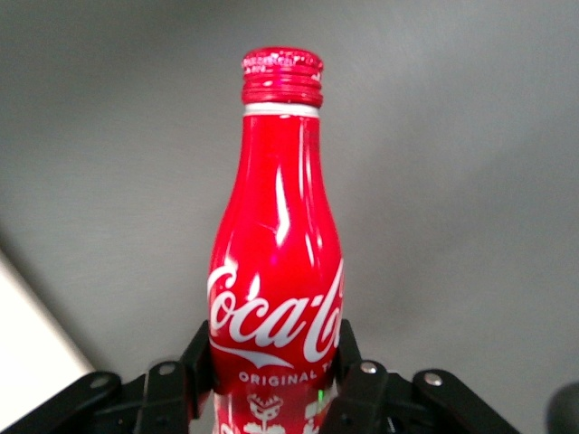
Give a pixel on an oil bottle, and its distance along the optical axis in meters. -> The camera can't see the oil bottle from here.
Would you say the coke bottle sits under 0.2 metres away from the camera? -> yep
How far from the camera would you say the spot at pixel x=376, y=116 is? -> Estimated at 0.253 metres.
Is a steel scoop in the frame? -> nope
